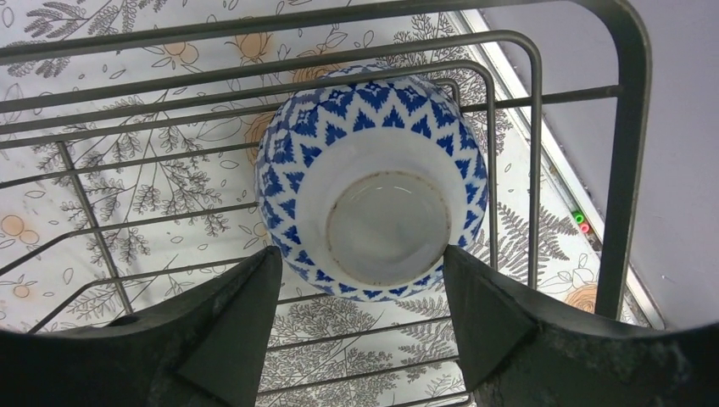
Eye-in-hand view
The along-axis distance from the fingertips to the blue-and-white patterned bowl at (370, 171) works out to 1.0 centimeters.
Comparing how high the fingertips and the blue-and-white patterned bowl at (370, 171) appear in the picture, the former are lower.
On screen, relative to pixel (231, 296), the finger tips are higher.
